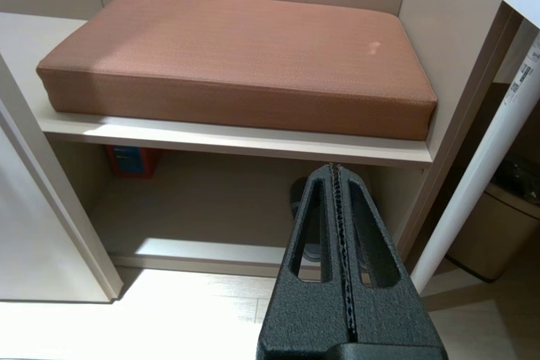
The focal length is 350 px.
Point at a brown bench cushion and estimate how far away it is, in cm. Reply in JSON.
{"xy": [244, 63], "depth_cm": 62.3}
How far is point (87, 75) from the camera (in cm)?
58.4
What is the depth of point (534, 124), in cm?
114.4
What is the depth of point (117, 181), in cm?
101.2
